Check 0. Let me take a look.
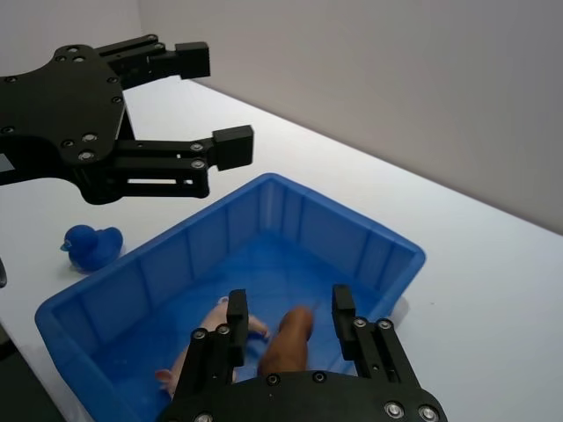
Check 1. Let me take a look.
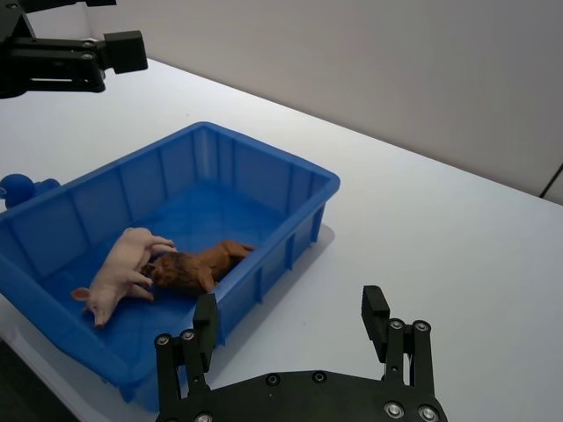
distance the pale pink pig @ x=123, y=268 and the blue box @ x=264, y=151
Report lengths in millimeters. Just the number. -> 173
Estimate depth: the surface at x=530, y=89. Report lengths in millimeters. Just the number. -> 410
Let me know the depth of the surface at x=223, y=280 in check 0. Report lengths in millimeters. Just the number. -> 339
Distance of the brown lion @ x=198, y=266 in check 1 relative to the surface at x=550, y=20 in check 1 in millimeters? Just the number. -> 445
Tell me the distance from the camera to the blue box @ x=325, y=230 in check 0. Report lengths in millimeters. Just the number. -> 348
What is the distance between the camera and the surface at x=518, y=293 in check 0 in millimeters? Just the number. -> 359
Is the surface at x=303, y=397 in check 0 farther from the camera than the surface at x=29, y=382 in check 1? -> no
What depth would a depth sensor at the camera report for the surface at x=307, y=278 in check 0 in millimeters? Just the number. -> 350
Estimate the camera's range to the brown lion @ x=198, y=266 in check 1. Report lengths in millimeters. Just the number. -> 281
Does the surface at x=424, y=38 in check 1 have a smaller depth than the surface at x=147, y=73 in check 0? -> no
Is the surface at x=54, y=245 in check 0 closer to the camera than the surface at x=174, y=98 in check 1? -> yes
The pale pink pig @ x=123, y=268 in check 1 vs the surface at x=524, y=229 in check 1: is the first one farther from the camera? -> no
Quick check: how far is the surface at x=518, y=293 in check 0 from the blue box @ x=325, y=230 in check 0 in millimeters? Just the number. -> 214
